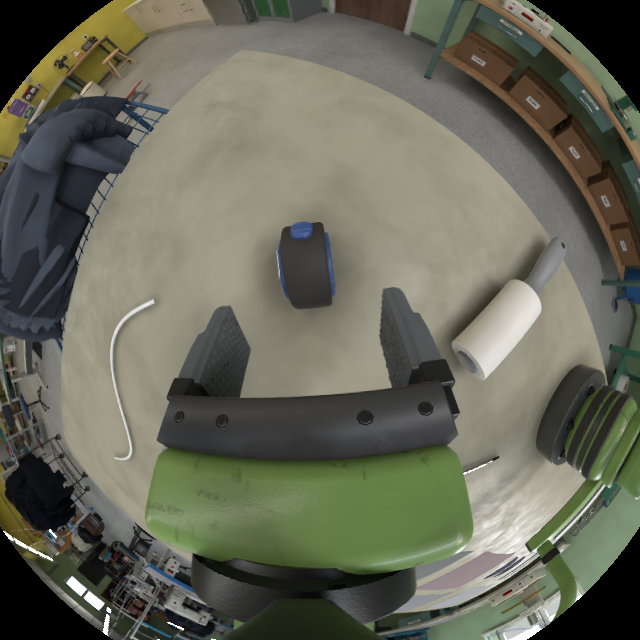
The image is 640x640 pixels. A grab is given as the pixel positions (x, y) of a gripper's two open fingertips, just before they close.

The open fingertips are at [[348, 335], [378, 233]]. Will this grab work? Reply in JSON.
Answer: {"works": false, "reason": "misses"}

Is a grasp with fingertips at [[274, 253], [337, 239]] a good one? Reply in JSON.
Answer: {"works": true}

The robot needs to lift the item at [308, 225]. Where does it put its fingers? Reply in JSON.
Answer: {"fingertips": [[271, 271], [346, 263]]}

